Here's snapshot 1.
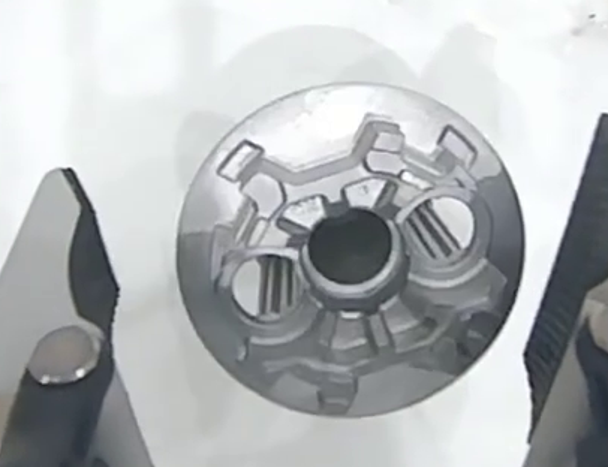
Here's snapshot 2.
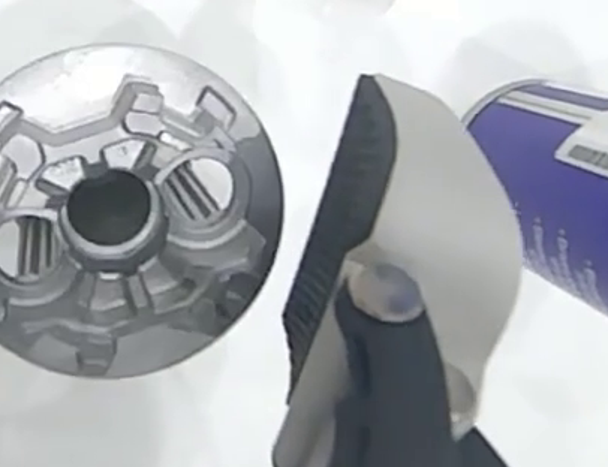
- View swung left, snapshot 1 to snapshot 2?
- No.
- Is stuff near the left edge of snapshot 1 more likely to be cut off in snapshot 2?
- Yes.
